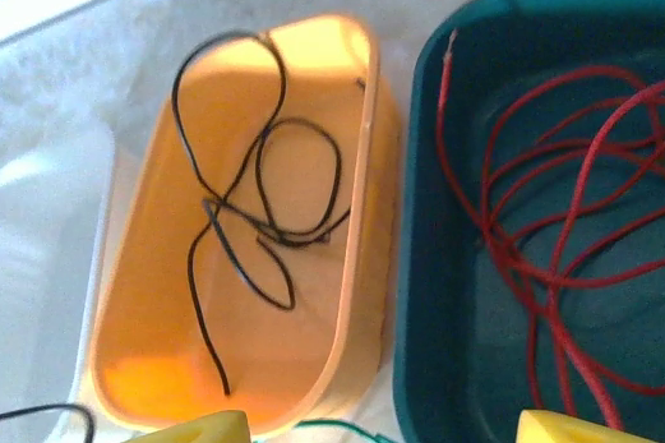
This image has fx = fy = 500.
As viewed by the camera, the gripper fingers sit, relative to the teal tray at (419, 254), on the left.
As viewed by the camera, the gripper fingers sit, relative to the orange tray at (355, 254), on the right.
